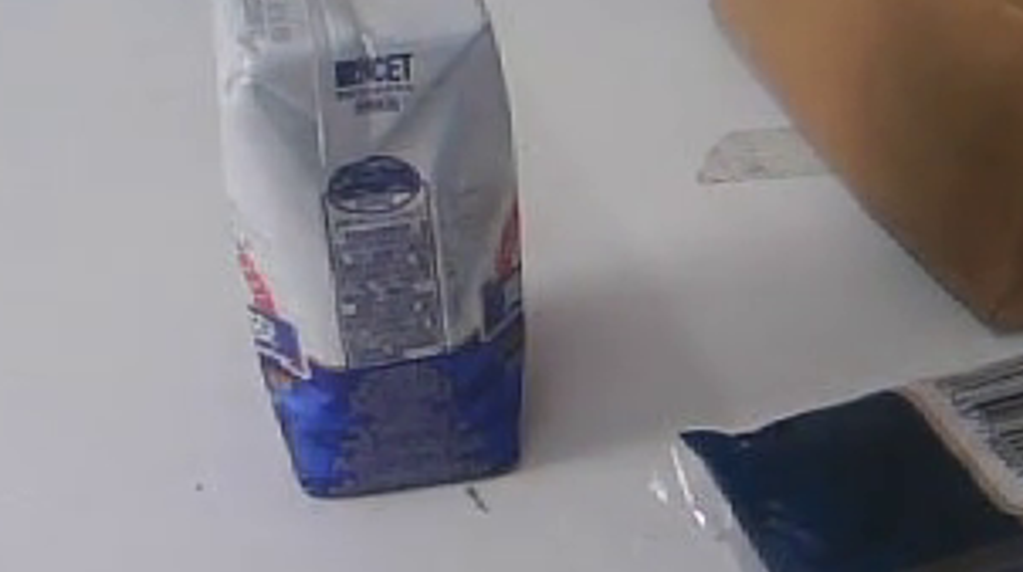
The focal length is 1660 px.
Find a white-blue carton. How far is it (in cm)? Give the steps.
Location: (370, 208)
Edges: (233, 216), (516, 189)
Apparent size = √((516 - 233)² + (216 - 189)²) = 284 px
Real size ≈ 5.0 cm
Distance = focal length · real size / apparent size = 1660 · 5.0 / 284 = 29.2 cm
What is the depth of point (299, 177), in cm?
27.7
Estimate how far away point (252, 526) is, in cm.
32.6
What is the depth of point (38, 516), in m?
0.334
